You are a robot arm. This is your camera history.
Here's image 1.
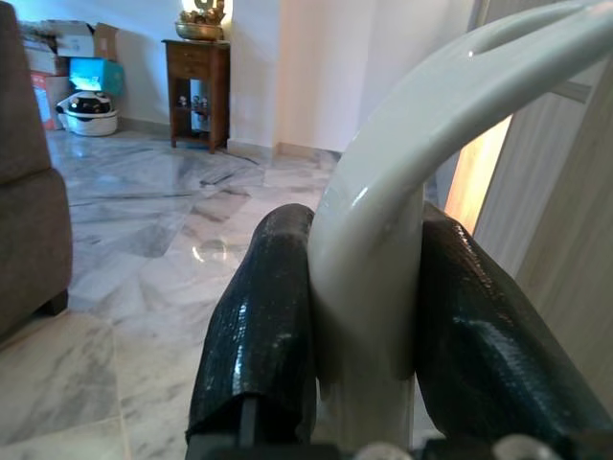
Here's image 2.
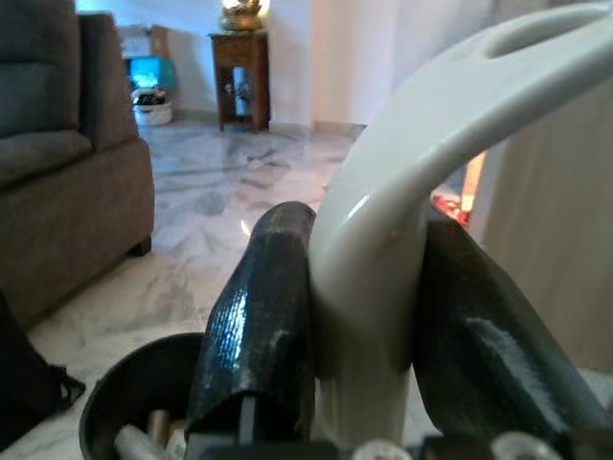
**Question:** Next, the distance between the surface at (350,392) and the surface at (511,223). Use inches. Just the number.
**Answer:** 38

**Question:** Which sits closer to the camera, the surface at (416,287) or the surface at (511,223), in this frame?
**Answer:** surface at (416,287)

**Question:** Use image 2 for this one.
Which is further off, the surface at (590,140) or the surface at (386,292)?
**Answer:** surface at (590,140)

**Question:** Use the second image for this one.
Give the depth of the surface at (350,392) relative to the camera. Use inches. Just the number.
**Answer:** 3

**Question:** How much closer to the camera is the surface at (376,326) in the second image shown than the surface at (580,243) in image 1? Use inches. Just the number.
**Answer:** 23

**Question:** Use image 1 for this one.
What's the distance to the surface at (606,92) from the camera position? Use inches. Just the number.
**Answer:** 23

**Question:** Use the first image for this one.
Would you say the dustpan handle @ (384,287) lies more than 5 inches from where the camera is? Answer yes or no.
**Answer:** No.

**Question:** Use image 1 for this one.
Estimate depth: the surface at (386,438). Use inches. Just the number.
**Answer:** 3

